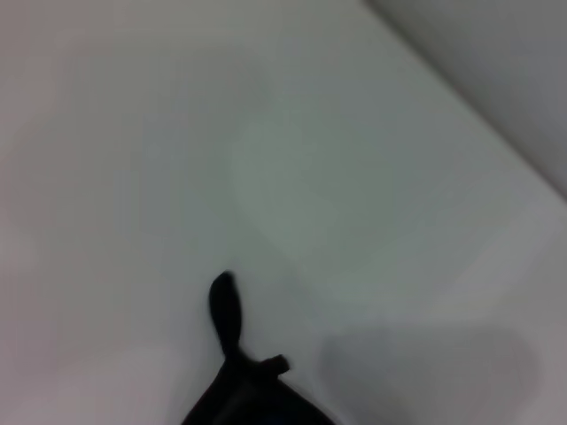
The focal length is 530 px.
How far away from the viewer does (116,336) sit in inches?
8.89

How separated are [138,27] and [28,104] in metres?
0.065

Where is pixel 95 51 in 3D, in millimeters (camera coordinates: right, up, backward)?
(-92, 77, -257)

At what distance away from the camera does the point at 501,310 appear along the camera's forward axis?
286mm

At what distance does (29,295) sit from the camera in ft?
0.723

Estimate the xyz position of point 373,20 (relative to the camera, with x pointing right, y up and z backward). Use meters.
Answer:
(0.048, 0.110, -0.307)

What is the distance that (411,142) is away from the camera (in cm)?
29.4

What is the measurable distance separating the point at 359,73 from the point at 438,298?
0.128 meters

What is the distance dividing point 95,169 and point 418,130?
170 mm

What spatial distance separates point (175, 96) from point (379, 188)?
0.113 m

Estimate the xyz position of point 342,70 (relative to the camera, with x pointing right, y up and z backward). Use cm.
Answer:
(2.9, 7.8, -29.3)

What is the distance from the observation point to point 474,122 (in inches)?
12.23

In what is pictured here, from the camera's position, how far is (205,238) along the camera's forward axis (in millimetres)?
248

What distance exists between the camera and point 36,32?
25.2 centimetres

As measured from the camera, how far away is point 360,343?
0.258 m

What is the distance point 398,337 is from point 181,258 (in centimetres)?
11.2

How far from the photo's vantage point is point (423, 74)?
306 millimetres

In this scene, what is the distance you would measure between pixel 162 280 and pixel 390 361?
115 mm
